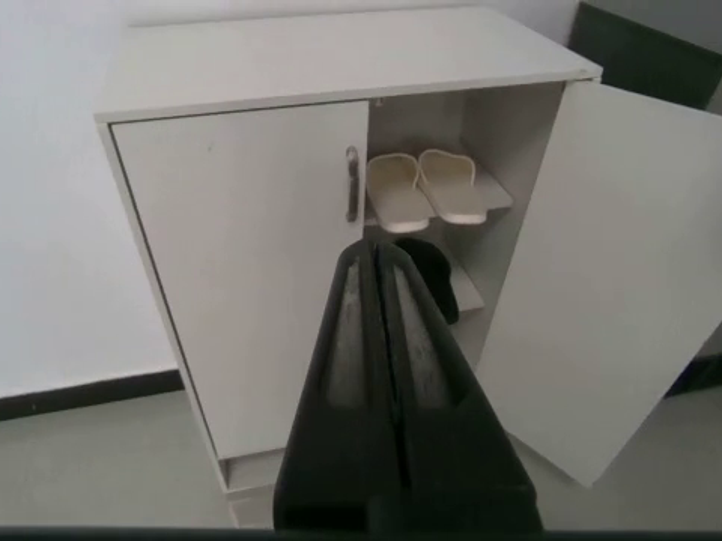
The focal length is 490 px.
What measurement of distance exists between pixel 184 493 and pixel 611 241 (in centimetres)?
97.6

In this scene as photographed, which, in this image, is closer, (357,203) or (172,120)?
(172,120)

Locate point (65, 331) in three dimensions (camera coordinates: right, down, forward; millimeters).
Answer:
(-644, 132, 1030)

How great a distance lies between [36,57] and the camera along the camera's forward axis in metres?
0.70

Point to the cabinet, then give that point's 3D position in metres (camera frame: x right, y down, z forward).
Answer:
[336, 54], at (-0.033, -0.270, 0.618)

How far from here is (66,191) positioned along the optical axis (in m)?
0.83

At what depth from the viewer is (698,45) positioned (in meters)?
0.69

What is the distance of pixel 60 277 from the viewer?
93.8 cm

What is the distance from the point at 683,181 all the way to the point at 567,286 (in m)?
0.23

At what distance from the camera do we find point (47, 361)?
3.508 ft

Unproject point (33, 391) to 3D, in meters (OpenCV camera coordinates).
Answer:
(-0.777, 0.287, 1.114)

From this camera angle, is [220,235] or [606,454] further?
[606,454]

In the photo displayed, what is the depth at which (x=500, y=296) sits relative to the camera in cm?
87.0

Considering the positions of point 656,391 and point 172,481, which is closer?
point 656,391

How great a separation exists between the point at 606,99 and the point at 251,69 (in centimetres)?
42.5

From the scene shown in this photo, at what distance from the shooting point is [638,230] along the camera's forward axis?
0.66 metres

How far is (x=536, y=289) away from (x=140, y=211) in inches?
23.80

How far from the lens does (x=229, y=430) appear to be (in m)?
0.88
